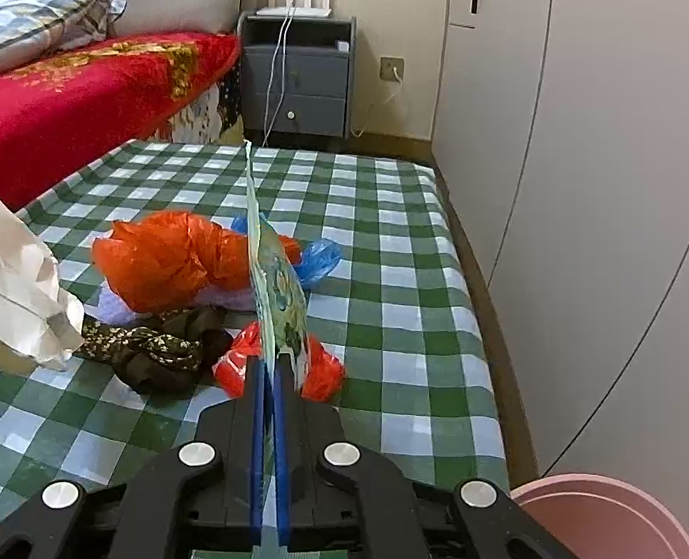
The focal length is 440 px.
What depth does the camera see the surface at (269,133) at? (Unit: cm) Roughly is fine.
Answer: approximately 127 centimetres
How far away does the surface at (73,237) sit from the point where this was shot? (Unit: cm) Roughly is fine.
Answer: approximately 39 centimetres
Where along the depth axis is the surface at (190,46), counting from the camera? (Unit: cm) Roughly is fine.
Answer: approximately 91 centimetres
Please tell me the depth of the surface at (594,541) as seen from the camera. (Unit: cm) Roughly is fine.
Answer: approximately 27 centimetres
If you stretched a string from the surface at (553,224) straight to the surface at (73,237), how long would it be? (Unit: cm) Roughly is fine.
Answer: approximately 64 centimetres
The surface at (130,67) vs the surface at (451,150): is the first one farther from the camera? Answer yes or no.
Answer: no
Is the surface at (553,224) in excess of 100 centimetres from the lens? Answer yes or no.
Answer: no
